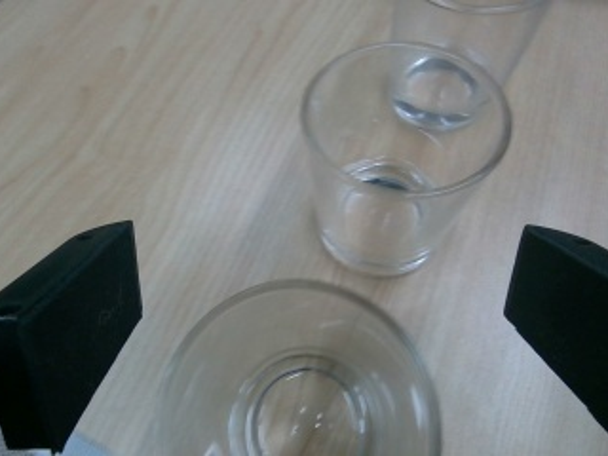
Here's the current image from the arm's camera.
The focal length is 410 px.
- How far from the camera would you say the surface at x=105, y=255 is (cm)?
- 7.9 centimeters.
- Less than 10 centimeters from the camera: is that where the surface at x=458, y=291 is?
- No.
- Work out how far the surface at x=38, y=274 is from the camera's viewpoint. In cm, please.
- 6.9 centimeters.
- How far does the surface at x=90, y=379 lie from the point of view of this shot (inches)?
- 2.9 inches.
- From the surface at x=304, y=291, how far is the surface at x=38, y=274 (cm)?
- 14.9 centimeters.
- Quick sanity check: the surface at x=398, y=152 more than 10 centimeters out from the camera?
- Yes.
